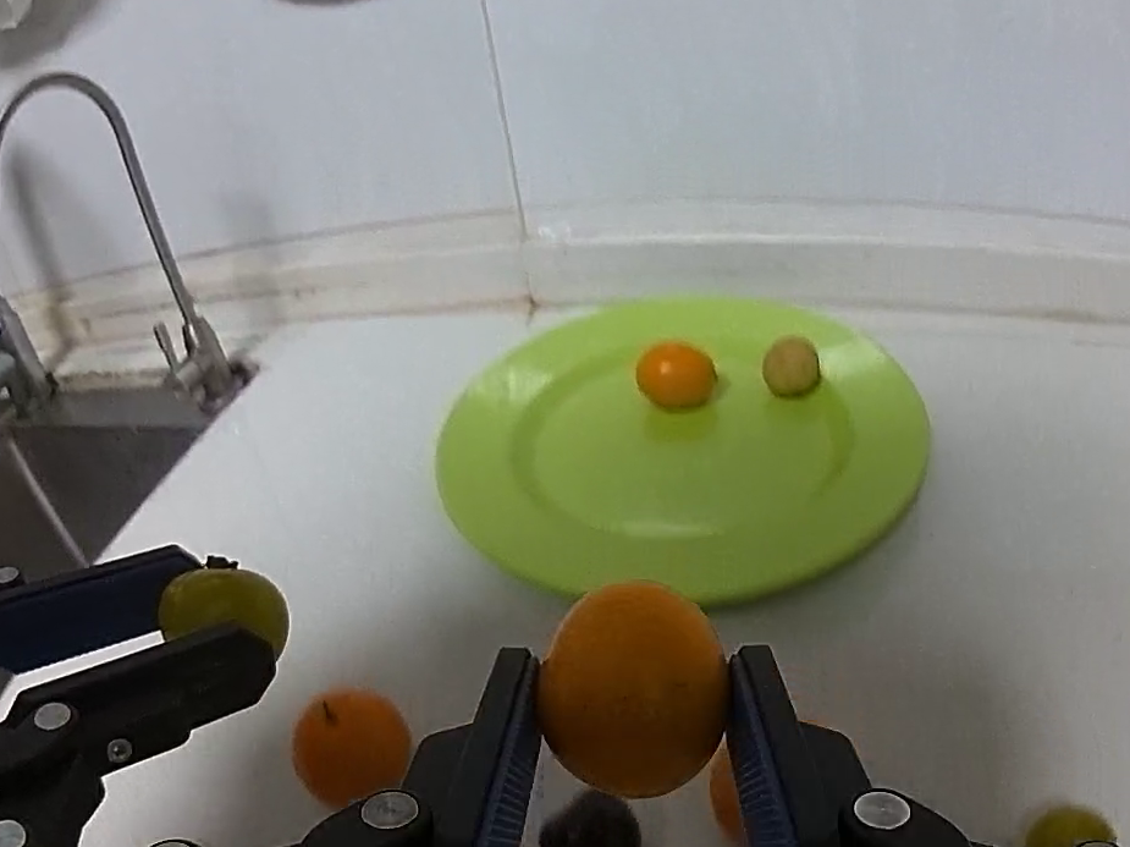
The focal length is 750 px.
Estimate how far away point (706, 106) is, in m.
0.39
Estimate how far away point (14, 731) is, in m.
0.08
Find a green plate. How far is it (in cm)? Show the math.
Position in the image: (733, 499)
Endpoints: (437, 451), (927, 451)
Size in pixels = 927 - 437 = 490 px
Actual size: about 21.4 cm
Distance = focal length * actual size / size in pixels = 750 * 21.4 / 490 = 32.8 cm
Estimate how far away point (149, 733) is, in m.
0.10
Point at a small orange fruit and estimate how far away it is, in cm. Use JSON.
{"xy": [632, 697], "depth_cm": 10.2}
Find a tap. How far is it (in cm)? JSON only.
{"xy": [7, 367], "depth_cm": 49.2}
